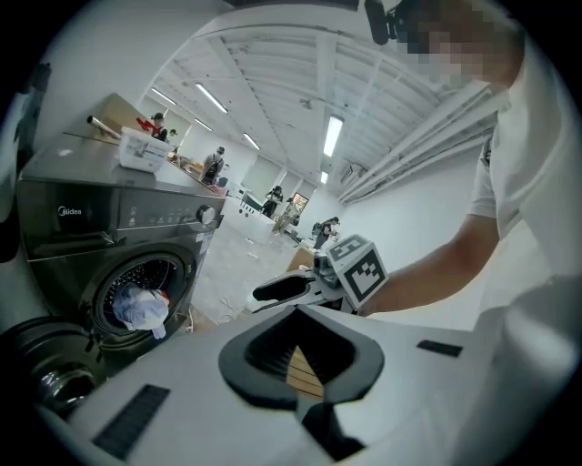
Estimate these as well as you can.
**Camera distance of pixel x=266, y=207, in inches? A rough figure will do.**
I'd estimate 160 inches.

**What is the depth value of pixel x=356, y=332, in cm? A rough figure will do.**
Looks like 6 centimetres.

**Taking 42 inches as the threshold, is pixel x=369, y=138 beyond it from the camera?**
Yes.

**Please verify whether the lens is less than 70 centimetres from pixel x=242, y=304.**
No.

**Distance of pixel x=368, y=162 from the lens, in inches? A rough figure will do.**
About 95 inches from the camera.

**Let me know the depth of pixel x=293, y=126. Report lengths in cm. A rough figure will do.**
Depth: 262 centimetres.

